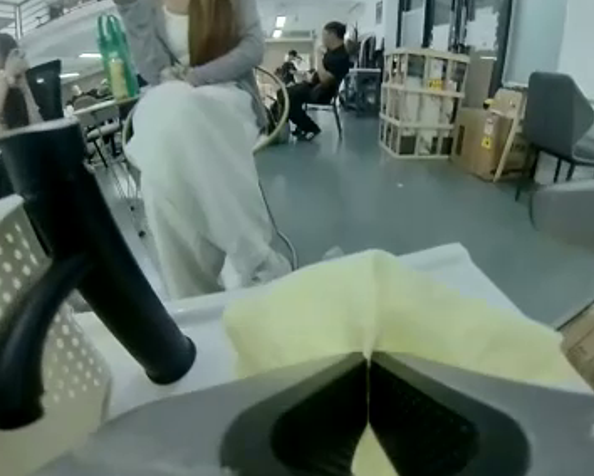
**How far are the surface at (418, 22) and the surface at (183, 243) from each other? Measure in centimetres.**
445.8 centimetres

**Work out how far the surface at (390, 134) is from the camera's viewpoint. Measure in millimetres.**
2011 millimetres

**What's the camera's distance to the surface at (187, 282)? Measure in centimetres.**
58.3 centimetres

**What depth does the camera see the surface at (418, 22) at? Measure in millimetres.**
2799 millimetres

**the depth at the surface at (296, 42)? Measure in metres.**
4.515 metres

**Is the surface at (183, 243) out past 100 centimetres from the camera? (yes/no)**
No

